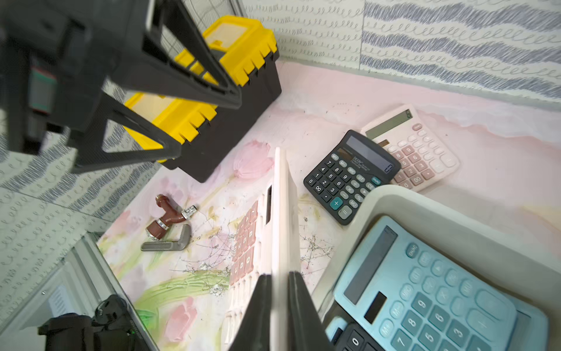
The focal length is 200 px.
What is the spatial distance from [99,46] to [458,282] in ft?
1.11

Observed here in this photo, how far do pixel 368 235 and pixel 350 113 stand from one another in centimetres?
31.0

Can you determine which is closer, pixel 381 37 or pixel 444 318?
pixel 444 318

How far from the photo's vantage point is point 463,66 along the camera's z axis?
41.3 centimetres

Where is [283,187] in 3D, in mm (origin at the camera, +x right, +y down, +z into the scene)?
(4, 10, 126)

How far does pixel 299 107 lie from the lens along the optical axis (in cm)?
52.5

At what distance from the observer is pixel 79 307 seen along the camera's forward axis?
0.42m

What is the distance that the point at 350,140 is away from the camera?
1.306 ft

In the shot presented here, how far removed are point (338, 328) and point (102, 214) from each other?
62.6 centimetres

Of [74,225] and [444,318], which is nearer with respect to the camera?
[444,318]

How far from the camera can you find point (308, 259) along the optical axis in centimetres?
34.9

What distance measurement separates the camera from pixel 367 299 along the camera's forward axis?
0.751ft

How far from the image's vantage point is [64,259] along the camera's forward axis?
0.49 m

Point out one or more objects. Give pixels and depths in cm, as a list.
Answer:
- white tub [425, 206]: 20.8 cm
- black calculator [349, 176]: 37.5 cm
- yellow-lidded black toolbox [242, 60]: 40.9 cm
- blue calculator [425, 289]: 21.9 cm

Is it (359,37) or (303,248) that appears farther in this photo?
(359,37)

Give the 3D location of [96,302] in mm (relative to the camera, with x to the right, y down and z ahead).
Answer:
(-383, 257, 415)

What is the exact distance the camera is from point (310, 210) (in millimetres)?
389

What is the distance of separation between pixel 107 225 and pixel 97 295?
7.49 inches
